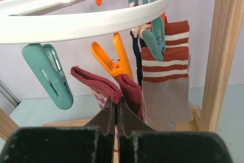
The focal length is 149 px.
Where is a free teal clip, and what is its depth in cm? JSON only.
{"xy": [51, 74], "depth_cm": 11.6}
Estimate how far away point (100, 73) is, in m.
0.628
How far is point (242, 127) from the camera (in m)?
0.436
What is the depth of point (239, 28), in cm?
20.3
